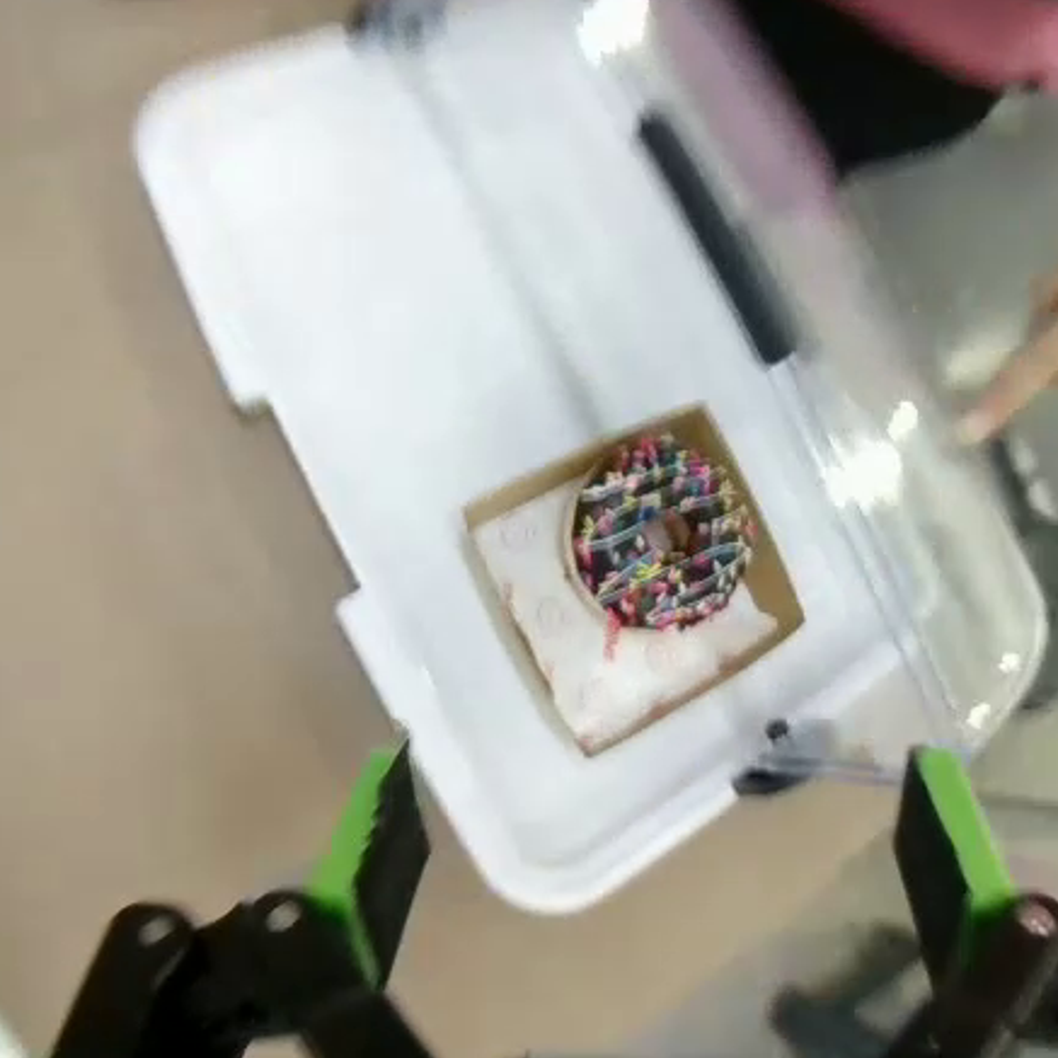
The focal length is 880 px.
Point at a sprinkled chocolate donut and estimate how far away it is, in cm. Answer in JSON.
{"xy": [659, 519], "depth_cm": 42.5}
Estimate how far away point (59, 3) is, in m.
0.360
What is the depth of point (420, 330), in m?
0.420
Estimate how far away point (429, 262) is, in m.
0.428
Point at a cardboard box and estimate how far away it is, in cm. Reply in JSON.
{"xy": [768, 579], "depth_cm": 45.3}
